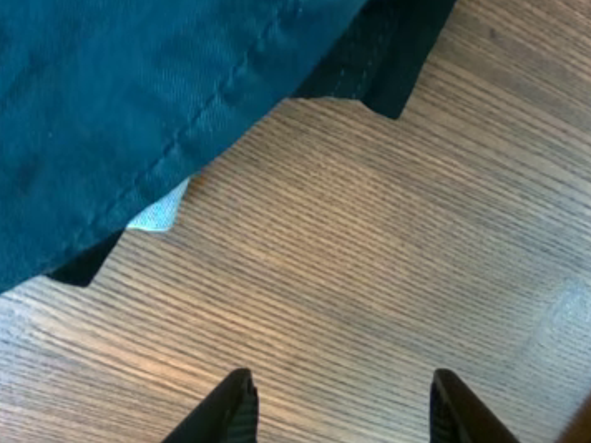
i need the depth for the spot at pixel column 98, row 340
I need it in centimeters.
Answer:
18.3cm
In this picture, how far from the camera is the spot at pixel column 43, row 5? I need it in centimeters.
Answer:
7.5cm
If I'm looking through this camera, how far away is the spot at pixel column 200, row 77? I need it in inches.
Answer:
2.9in
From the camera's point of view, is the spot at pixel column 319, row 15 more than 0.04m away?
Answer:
yep
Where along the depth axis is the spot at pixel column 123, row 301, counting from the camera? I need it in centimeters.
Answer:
17.9cm
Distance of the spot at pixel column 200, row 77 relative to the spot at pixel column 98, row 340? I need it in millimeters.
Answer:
133mm
